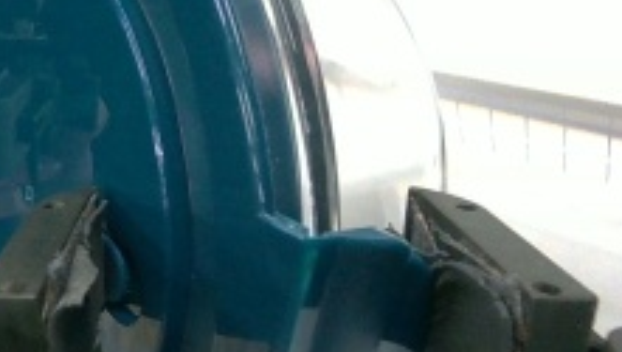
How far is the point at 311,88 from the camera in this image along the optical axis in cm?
8.3

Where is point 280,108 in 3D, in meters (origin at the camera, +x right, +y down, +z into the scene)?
(-0.004, -0.009, 0.078)

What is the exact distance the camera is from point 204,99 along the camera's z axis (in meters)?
0.081

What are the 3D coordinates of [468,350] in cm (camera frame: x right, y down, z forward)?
(1.9, 2.1, 7.9)

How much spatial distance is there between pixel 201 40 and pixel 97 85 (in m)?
0.026

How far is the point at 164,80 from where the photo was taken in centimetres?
8.7

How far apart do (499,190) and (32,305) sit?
42.3cm

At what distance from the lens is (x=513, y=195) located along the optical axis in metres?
0.445

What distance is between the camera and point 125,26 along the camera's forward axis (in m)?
0.089

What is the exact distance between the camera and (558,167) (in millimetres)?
454

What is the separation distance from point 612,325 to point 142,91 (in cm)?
33.6

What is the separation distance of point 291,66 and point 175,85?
0.017 metres

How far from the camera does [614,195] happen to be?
422mm

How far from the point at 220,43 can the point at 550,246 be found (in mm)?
366

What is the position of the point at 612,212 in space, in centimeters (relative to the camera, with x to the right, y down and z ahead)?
(18.1, 2.3, 41.2)

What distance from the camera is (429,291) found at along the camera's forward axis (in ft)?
0.276

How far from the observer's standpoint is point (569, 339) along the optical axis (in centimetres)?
7.3
